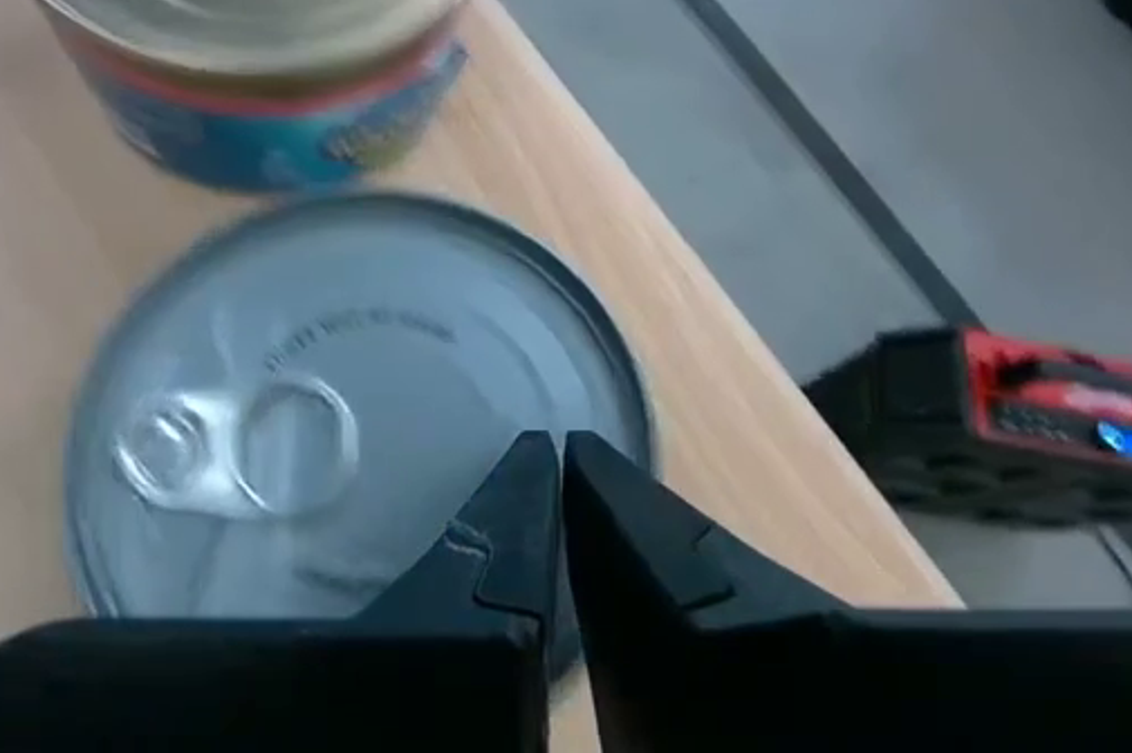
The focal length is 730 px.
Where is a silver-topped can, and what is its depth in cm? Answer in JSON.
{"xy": [330, 368], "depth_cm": 13.0}
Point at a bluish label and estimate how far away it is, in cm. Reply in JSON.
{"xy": [234, 144], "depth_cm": 13.3}
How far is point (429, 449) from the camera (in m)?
0.129
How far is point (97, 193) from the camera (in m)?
0.148
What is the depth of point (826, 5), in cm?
168.6
